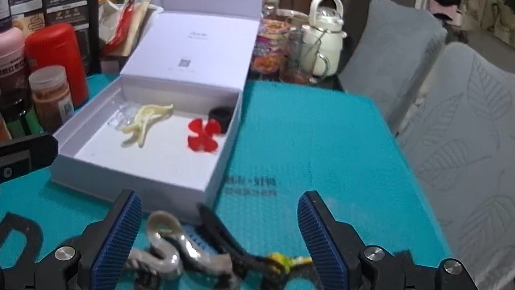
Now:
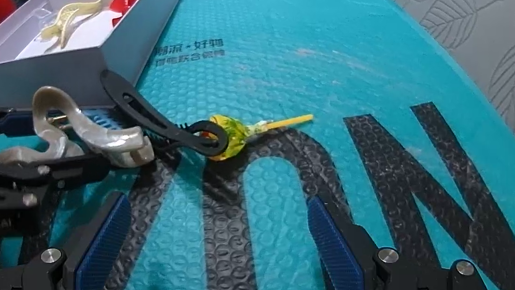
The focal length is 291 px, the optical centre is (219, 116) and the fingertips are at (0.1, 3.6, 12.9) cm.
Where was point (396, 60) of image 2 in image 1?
[392, 214]
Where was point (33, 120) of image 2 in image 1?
[148, 233]
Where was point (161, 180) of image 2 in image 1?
[233, 285]
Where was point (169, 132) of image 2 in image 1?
[245, 258]
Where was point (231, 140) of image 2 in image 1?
[284, 270]
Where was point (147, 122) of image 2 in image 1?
[229, 247]
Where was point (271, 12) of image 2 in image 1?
[311, 157]
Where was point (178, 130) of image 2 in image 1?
[251, 259]
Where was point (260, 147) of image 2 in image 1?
[296, 272]
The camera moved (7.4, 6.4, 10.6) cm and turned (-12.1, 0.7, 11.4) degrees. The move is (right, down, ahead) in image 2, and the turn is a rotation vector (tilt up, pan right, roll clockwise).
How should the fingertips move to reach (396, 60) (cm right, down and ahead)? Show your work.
Same point in image 1: (392, 214)
Lens distortion: too large to triangulate
Depth ≈ 23.0 cm
Right of the camera ≈ 16.4 cm
Down from the camera ≈ -5.2 cm
From the fingertips = (right, down, depth) - fingertips = (16.4, -5.2, 23.0) - (0.1, 3.6, 12.9) = (16.3, -8.8, 10.1) cm
Between the fingers? no
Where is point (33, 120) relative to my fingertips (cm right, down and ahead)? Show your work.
Same point in image 1: (148, 233)
Lens distortion: too large to triangulate
Depth ≈ 17.2 cm
Right of the camera ≈ -12.9 cm
Down from the camera ≈ 0.2 cm
From the fingertips = (right, down, depth) - fingertips = (-12.9, 0.2, 17.2) - (0.1, 3.6, 12.9) = (-13.0, -3.4, 4.3) cm
Between the fingers? no
